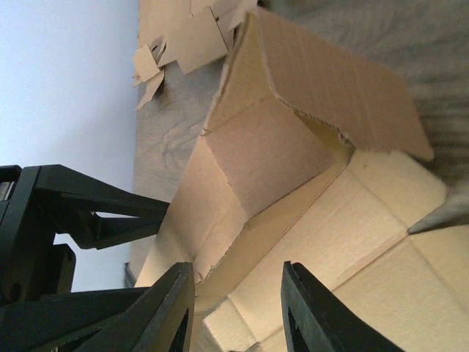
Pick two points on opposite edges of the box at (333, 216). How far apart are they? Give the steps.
Actual span ≈ 13.5 cm
Edge pixels: (190, 159), (459, 267)
Span in the image = √((459 - 190)² + (267 - 159)²) = 290 px
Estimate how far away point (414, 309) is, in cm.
14.6
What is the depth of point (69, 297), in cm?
11.9
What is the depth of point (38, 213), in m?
0.148
